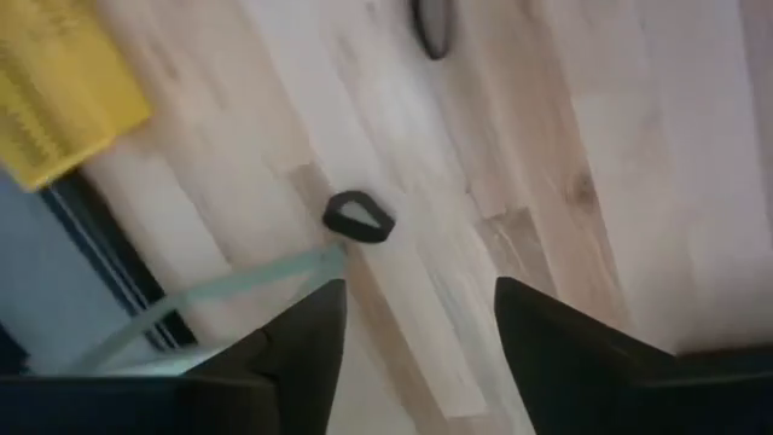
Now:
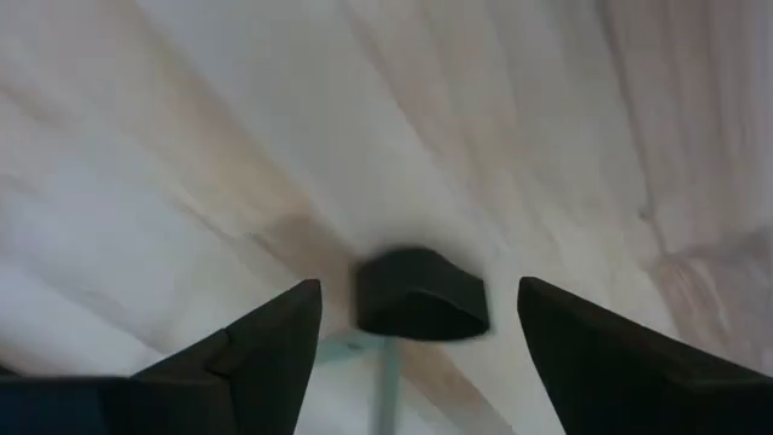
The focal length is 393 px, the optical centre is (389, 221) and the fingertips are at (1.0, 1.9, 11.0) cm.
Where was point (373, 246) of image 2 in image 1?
[340, 189]
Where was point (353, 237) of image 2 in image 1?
[331, 182]
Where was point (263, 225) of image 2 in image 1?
[292, 168]
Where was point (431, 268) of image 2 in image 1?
[364, 201]
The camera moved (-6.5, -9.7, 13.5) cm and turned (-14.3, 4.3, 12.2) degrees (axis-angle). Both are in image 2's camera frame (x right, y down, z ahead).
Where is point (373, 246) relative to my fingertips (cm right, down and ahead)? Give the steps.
Same point in image 1: (340, 189)
Lens distortion: small
Corrected for the turn = (340, 189) rotated by (14.3, -4.3, -12.2) degrees = (290, 101)
Parallax in y = 101 − 246 = -145 px
Pixels from centre = 101 − 221 = -120 px
Depth = (focal length × move down − pixels from centre × move ahead) ÷ parallax = (393 × (-9.7) − (-120) × 13.5) ÷ (-145) = (-3812.1 − (-1620)) ÷ (-145) = -2192.1 ÷ (-145) = 15.1 cm
Right of the camera = (x − centre x) × depth ÷ focal length = (373 − 389) × 15.1 ÷ 393 = -0.6 cm
Down from the camera = (y − centre y) × depth ÷ focal length = (246 − 221) × 15.1 ÷ 393 = 1.0 cm
Offset = (right, down, depth) − fingertips = (-0.6, 1.0, 15.1) − (1.0, 1.9, 11.0) = (-1.6, -0.9, 4.1) cm
Would the fingertips close on that exact spot? no
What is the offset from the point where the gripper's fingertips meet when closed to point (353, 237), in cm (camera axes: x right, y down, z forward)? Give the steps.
Same point in image 1: (331, 182)
Lens distortion: small
Corrected for the turn = (331, 182) rotated by (14.3, -4.3, -12.2) degrees = (278, 95)
Parallax in y = 95 − 237 = -142 px
Pixels from centre = 95 − 221 = -126 px
Depth = (focal length × move down − pixels from centre × move ahead) ÷ parallax = (393 × (-9.7) − (-126) × 13.5) ÷ (-142) = (-3812.1 − (-1701)) ÷ (-142) = -2111.1 ÷ (-142) = 14.9 cm
Right of the camera = (x − centre x) × depth ÷ focal length = (353 − 389) × 14.9 ÷ 393 = -1.4 cm
Down from the camera = (y − centre y) × depth ÷ focal length = (237 − 221) × 14.9 ÷ 393 = 0.6 cm
Offset = (right, down, depth) − fingertips = (-1.4, 0.6, 14.9) − (1.0, 1.9, 11.0) = (-2.4, -1.3, 3.9) cm
Would the fingertips close on that exact spot? no
